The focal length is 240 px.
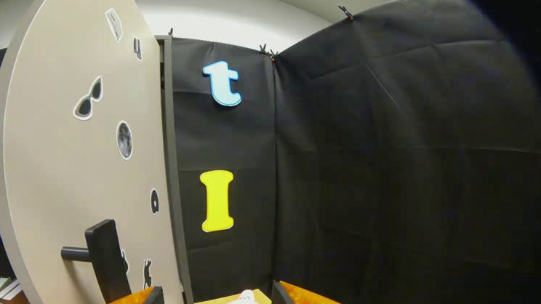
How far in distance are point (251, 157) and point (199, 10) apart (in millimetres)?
1142

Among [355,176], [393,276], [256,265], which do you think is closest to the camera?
[393,276]

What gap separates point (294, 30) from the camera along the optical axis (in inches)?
64.80

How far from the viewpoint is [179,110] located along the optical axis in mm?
1098

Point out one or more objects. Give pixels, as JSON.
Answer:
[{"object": "door", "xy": [70, 172]}]

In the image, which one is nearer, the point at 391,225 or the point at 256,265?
the point at 391,225

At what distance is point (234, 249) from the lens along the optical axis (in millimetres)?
1197

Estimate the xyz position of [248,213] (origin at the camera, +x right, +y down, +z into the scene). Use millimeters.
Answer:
(-115, 385, 1264)

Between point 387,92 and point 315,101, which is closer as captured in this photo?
point 387,92

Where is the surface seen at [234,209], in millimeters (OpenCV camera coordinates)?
(-186, 346, 1221)

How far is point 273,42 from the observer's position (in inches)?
60.54

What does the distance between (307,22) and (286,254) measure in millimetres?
2024

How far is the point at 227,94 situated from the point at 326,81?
1.746 ft

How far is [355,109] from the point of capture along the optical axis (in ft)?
3.176

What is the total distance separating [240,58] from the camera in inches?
53.64

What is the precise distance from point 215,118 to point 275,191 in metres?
0.591

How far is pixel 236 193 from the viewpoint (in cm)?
123.8

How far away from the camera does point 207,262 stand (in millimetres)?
1101
